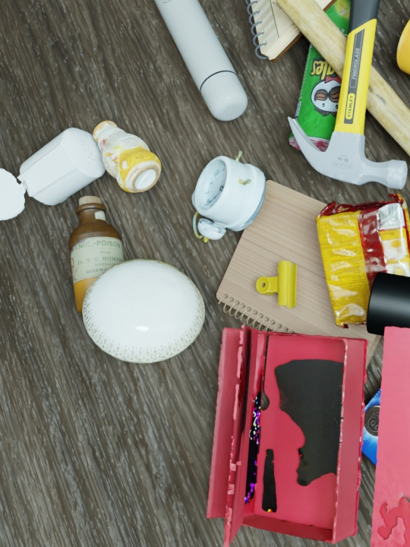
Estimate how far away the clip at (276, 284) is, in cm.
79.7
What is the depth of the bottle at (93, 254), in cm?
92.7
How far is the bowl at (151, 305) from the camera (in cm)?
86.3
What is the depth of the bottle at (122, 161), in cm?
92.8
